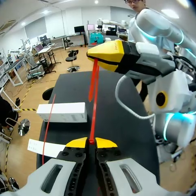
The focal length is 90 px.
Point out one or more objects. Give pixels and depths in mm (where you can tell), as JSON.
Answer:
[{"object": "box", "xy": [62, 113], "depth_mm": 393}, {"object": "tape", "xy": [92, 84]}]

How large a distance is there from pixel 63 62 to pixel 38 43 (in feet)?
10.303

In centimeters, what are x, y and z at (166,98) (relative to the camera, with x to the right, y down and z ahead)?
(10.5, -0.1, 10.3)

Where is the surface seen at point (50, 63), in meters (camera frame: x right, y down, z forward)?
(-1.686, -1.274, 2.624)

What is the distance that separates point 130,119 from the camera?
489mm

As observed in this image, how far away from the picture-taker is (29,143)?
26.7cm

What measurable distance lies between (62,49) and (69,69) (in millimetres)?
2646

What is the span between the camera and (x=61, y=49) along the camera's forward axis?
13.027ft

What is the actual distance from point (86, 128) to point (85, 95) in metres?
0.248

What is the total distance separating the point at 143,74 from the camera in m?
0.132

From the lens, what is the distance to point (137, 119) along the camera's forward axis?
0.488 meters

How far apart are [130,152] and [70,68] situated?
2494 millimetres

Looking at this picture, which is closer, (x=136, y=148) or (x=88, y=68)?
(x=136, y=148)

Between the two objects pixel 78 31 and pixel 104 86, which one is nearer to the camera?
pixel 104 86

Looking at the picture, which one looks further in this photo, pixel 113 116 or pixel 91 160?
pixel 113 116

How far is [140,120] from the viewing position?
0.481 m

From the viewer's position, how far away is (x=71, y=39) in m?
3.631

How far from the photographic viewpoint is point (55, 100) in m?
0.587
